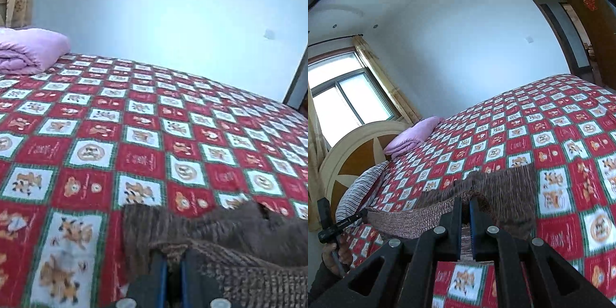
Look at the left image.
Q: Work out whether the red checked bedspread near (25, 160) or the small brown knitted garment near (262, 242) is the more distant one.
A: The red checked bedspread
Q: Out of point (207, 0) and point (258, 195), which is closer in?
A: Point (258, 195)
Q: Estimate the distance between the camera and point (46, 306). I need it in millimetres.
A: 208 mm
Q: How far is the folded pink quilt near (5, 51) from me, looking through this camera? I need it in millimetres.
A: 744 mm
Q: What is the distance between the camera and point (256, 172)? I need it in millimetres.
A: 548 mm
Q: Need depth of point (76, 187) from the camera. I need it in millimetres.
A: 381 mm
